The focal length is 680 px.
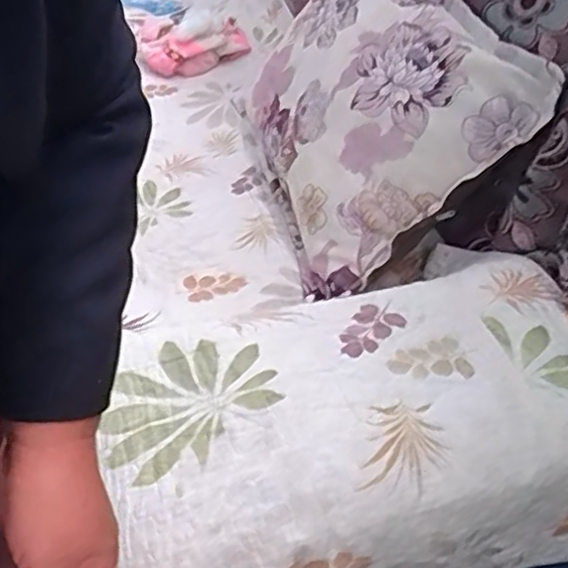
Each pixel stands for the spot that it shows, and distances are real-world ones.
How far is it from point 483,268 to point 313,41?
0.513 m

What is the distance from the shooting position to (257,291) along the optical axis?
3.422ft

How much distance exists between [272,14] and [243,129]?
1.649ft

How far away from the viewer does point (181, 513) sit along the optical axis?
62.4 centimetres

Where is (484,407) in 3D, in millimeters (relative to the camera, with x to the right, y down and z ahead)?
(206, 127, 718)

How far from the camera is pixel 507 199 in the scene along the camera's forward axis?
92.2 cm

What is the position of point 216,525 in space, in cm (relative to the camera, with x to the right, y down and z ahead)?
(-6.1, 21.8, 62.2)

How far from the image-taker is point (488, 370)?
0.747 meters

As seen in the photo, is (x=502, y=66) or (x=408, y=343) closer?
(x=408, y=343)

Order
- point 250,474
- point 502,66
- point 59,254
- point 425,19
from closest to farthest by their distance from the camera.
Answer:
point 59,254
point 250,474
point 502,66
point 425,19

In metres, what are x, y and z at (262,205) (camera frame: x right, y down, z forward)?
(-0.039, -0.143, 1.224)

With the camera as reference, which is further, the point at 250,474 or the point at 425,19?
the point at 425,19

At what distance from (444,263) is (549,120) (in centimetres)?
27.0

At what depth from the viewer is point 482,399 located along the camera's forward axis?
0.724m

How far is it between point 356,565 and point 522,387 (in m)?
0.256

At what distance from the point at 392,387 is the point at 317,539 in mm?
176

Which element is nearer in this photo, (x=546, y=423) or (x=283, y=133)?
(x=546, y=423)

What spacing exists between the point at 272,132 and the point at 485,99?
1.382ft

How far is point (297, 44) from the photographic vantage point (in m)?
1.191

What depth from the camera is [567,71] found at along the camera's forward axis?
2.750ft

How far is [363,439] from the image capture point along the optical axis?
0.676 meters

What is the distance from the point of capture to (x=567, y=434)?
2.352ft

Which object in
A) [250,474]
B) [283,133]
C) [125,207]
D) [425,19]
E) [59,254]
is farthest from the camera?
[283,133]
